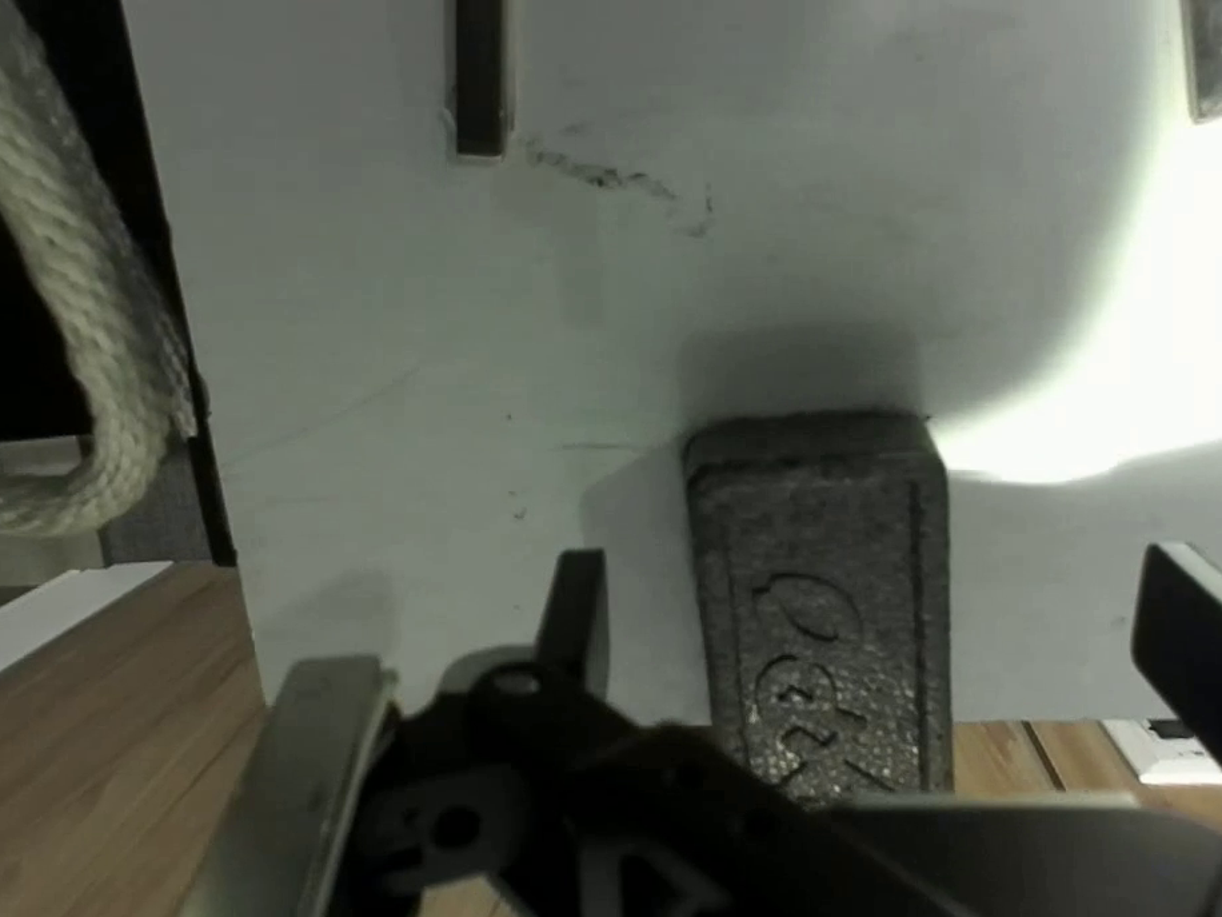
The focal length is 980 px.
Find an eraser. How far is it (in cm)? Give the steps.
Location: (830, 533)
Opposite edges: (700, 618), (949, 594)
Size in pixels = √((949 - 700)² + (618 - 594)²) = 250 px
True size ≈ 4.5 cm
Distance from the camera = focal length · true size / size in pixels = 980 · 4.5 / 250 = 17.6 cm
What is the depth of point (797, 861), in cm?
7.8
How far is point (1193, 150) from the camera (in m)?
0.19
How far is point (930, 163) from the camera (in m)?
0.19
